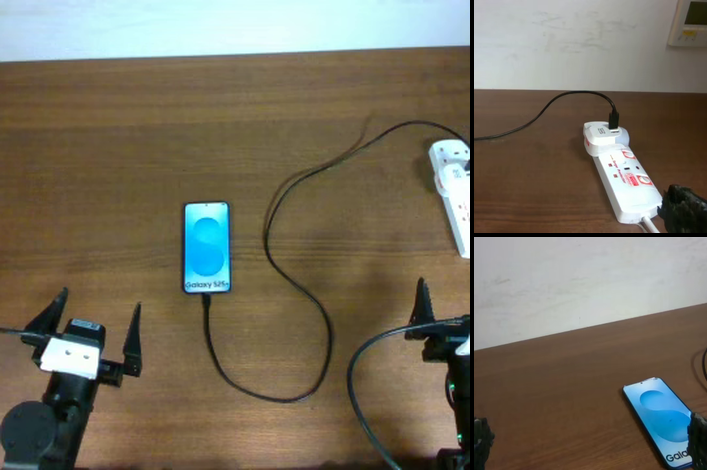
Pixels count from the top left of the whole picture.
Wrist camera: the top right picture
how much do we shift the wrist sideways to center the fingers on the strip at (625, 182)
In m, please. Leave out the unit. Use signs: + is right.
+0.081
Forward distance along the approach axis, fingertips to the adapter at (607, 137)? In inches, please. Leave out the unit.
8.5
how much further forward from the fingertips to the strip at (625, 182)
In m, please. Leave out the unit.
0.156
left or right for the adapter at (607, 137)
right
